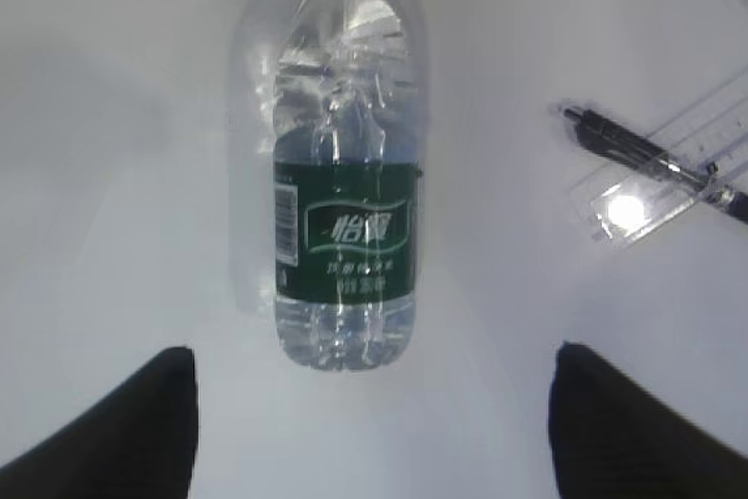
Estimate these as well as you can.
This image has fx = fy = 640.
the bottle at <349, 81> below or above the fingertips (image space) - above
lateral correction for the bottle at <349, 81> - left 9mm
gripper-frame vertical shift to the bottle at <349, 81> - up 34mm
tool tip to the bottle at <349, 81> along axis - 156mm
